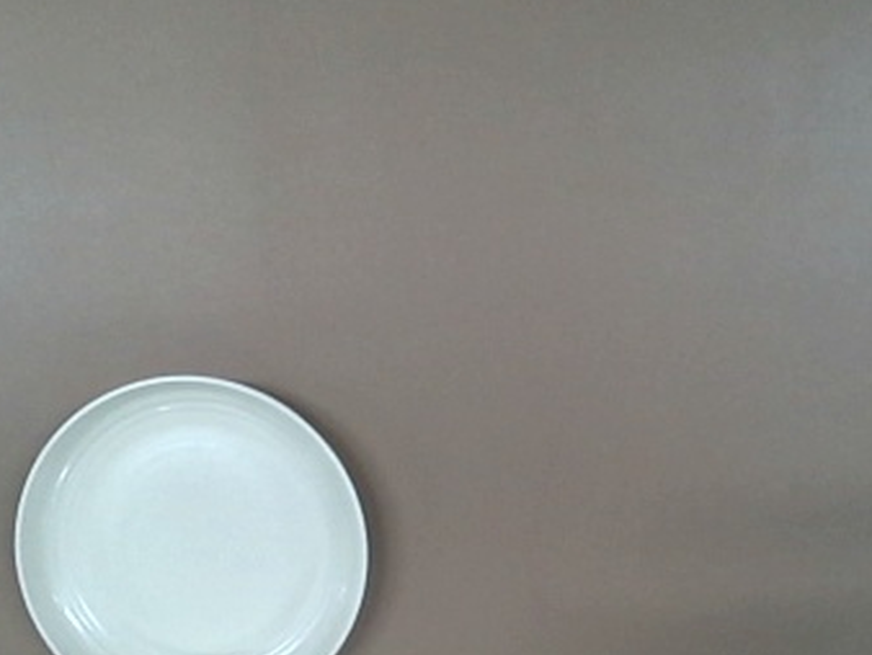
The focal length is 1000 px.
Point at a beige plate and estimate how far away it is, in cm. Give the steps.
Location: (189, 547)
Opposite edges: (14, 550), (370, 550)
Span in pixels = 370 − 14 = 356 px
True span ≈ 20.1 cm
Distance from the camera = focal length × true span ÷ span in pixels = 1000 × 20.1 ÷ 356 = 56.5 cm
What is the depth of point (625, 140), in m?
0.54
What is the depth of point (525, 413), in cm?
56.2
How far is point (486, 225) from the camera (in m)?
0.55
